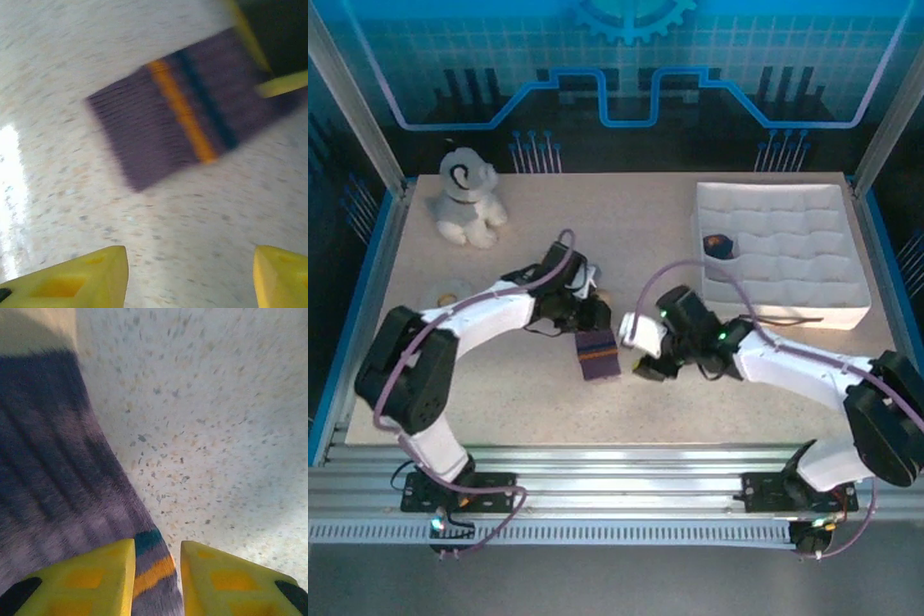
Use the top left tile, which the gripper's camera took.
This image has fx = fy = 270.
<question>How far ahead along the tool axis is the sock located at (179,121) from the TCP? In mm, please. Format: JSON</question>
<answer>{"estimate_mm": 102}</answer>
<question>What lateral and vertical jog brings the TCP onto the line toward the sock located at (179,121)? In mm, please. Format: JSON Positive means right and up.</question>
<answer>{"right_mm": -6, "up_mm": 15}</answer>
